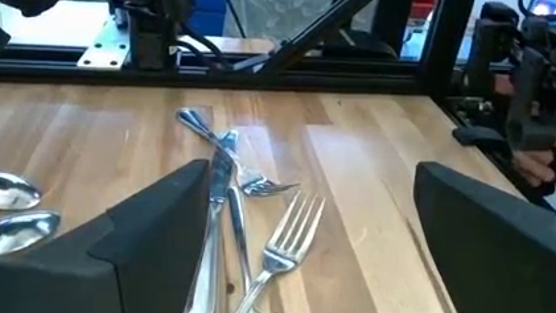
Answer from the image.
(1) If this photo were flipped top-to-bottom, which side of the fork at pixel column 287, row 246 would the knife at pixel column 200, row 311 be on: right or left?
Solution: Left.
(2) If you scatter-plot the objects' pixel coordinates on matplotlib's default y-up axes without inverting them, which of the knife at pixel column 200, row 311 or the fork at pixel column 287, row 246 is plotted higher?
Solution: The knife.
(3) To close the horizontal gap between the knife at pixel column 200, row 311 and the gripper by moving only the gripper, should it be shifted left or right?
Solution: Left.
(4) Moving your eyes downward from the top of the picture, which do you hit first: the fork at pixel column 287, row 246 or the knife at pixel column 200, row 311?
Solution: The fork.
